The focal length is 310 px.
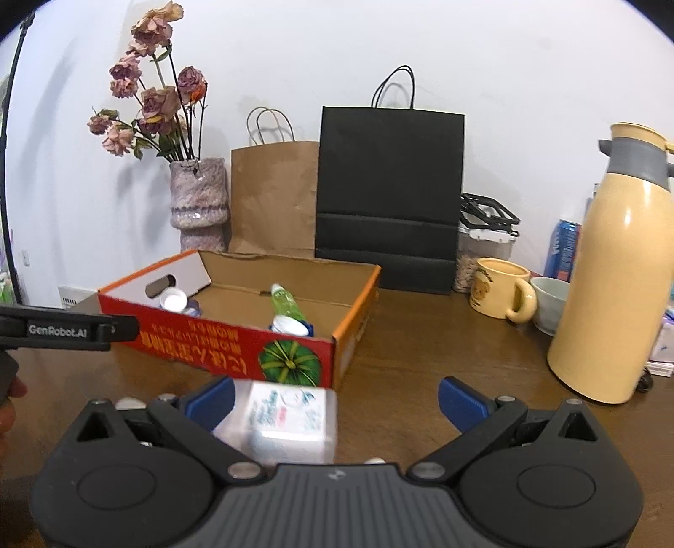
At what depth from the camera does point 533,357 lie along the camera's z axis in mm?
352

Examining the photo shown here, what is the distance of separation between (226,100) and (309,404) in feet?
2.30

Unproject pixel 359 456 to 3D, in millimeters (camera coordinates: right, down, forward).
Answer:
(16, 118, 222)

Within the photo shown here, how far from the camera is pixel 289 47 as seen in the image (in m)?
0.51

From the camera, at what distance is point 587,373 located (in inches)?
10.27

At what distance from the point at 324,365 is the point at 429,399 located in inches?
4.50

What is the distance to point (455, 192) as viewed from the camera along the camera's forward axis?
478 millimetres

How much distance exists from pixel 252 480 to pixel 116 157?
1.02 m

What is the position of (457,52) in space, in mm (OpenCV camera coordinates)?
(246, -520, 455)

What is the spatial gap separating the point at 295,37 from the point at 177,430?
756 millimetres

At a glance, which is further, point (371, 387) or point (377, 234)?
point (377, 234)

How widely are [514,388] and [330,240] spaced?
39.1 cm

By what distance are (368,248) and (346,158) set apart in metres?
0.17

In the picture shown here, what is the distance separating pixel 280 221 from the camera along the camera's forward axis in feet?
1.97

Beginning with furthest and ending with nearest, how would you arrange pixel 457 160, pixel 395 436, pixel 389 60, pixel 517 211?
pixel 517 211 > pixel 389 60 > pixel 457 160 > pixel 395 436

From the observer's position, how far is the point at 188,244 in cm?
62.1

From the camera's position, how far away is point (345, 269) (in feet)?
1.50

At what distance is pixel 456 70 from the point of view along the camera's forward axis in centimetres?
47.4

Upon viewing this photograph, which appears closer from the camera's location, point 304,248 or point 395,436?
point 395,436

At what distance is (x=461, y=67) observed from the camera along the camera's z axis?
469 millimetres

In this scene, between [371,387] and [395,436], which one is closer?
[395,436]

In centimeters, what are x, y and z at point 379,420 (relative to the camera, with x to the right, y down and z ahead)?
(3.6, 10.2, 26.2)

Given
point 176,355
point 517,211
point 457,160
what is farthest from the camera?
point 517,211
